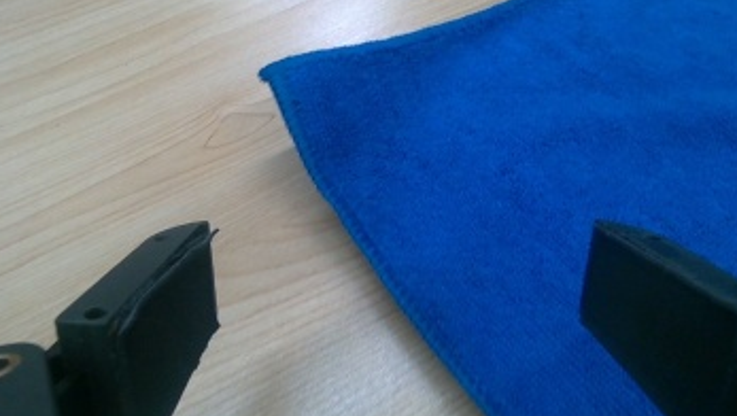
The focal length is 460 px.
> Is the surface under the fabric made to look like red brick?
No, it has a light wood grain.
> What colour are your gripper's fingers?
My gripper's fingers are black.
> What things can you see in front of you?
I can see a blue cloth on a light wood-grain surface, along with my two gripper fingers.
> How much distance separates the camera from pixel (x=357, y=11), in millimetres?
~233 millimeters
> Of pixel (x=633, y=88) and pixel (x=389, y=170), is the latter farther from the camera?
no
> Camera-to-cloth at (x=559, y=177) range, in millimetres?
~169 millimeters
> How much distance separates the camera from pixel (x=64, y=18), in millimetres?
~228 millimeters
